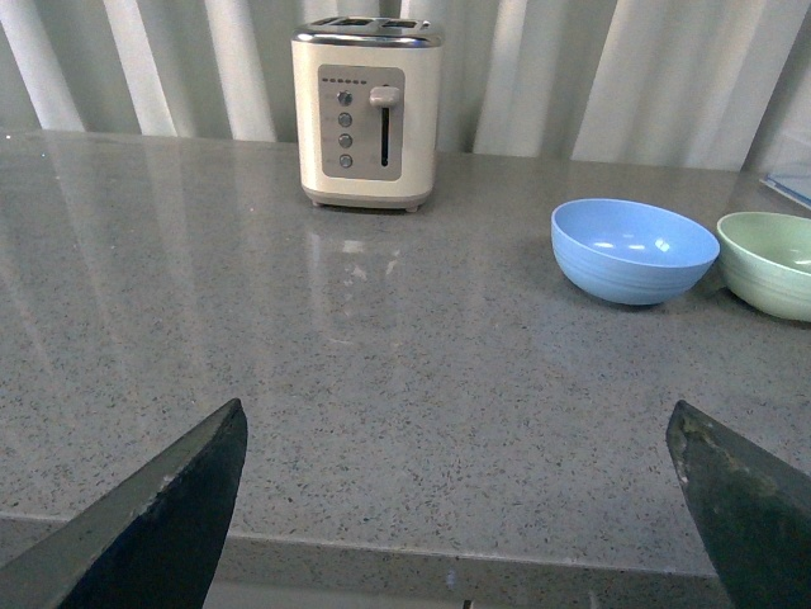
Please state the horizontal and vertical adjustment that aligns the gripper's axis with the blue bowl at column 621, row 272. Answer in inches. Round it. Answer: right 6 in, down 4 in
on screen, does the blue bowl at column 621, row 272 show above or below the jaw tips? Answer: above
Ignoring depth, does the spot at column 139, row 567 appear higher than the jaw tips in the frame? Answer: no
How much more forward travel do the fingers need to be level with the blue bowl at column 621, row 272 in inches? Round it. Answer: ~10 in
